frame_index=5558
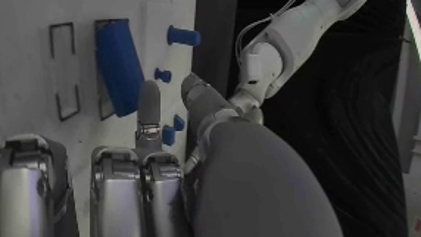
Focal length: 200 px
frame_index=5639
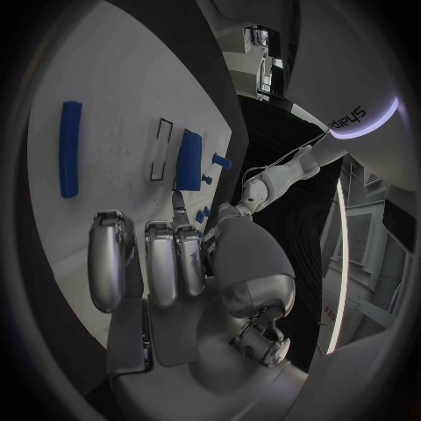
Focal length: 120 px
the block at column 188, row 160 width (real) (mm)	30
